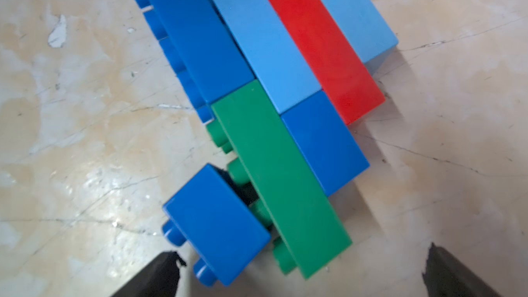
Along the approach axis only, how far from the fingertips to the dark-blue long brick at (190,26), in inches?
1.7 inches

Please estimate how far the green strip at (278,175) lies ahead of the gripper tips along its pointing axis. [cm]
1.2 centimeters

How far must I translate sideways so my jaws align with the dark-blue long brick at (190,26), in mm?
Left 43 millimeters

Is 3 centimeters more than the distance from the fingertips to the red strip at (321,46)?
No

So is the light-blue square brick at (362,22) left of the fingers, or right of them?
Right

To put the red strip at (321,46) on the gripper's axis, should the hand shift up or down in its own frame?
Up

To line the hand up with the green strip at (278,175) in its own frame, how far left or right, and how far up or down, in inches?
Left 0.3 inches, then up 1.2 inches

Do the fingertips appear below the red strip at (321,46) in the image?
Yes

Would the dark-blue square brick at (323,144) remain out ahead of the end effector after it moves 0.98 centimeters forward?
Yes

